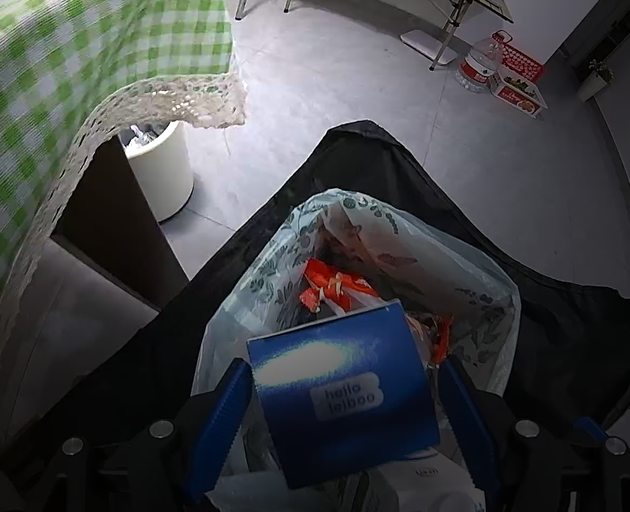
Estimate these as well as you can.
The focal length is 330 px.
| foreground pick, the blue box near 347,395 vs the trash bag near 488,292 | The blue box. |
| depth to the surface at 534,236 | 109.5 cm. |
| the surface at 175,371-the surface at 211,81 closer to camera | The surface at 211,81. |
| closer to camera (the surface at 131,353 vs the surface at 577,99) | The surface at 131,353. |
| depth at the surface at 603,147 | 175.8 cm. |
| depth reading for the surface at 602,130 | 189.6 cm. |
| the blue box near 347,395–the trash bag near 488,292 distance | 20.9 cm. |
